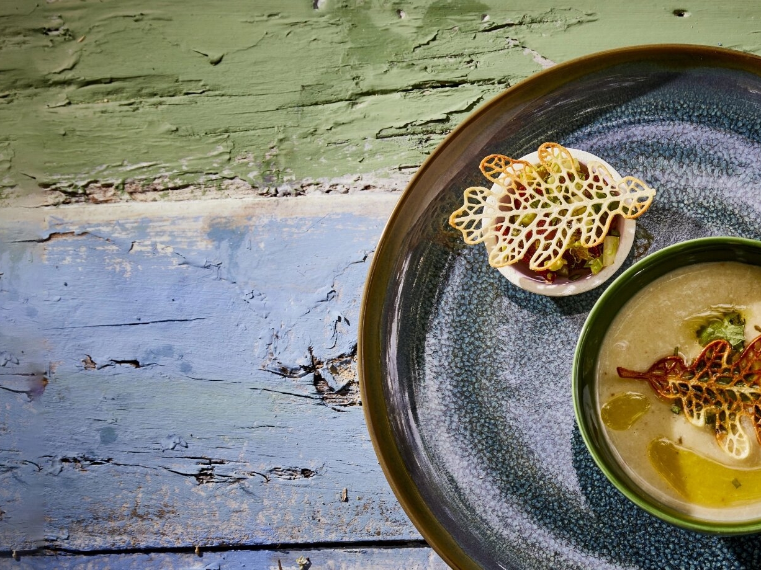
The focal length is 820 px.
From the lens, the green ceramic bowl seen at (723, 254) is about 14.2 in away.
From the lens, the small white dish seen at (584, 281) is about 14.7 in away.
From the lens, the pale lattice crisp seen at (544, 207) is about 14.6 in away.
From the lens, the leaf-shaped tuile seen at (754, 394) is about 14.3 in away.
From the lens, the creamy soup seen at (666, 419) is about 14.5 in away.
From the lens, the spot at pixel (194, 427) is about 17.4 in away.
